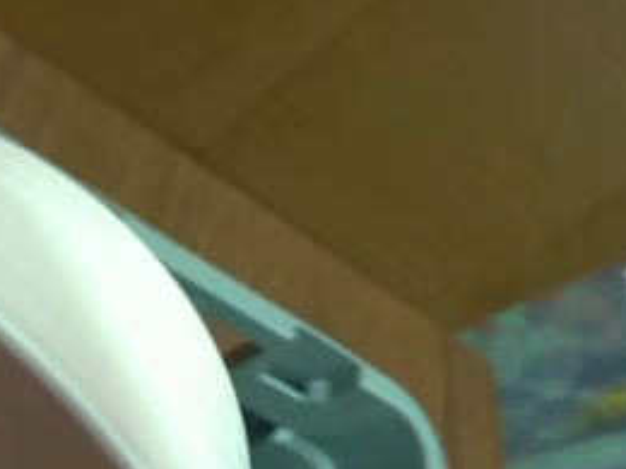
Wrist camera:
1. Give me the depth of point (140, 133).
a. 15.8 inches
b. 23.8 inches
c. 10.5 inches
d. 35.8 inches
a
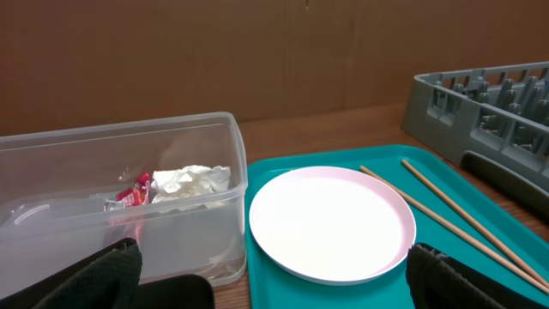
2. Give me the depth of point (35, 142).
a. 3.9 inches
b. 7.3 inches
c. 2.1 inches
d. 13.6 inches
d
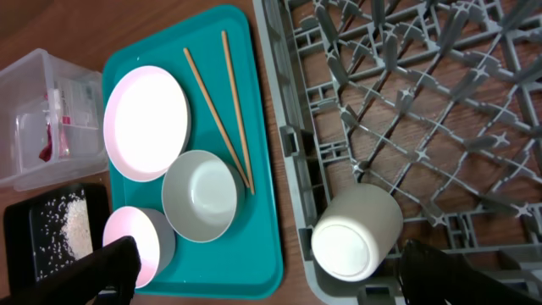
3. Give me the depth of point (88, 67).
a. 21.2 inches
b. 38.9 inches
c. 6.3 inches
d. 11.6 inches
a
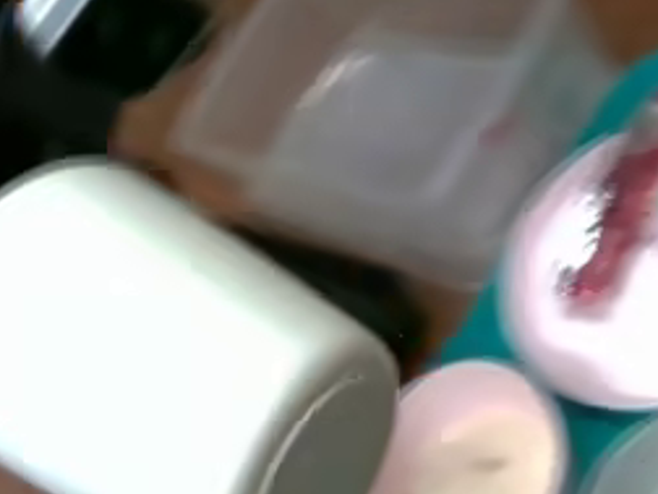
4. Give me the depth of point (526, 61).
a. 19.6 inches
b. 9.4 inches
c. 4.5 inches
a
